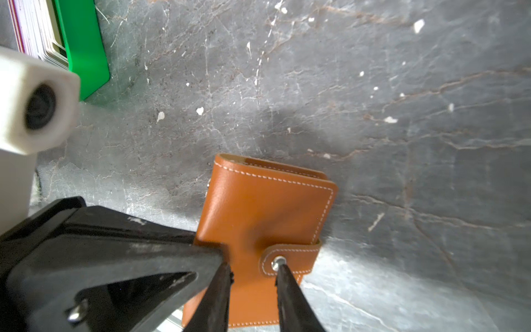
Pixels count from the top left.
Q: With the least rotation, the arm should get the small green tray near (76, 12) off the edge of the image. Should the camera yaw right or left?
A: right
Q: Which side of the frame should the arm head for if it wants to touch the small green tray near (76, 12): left or right?
A: left
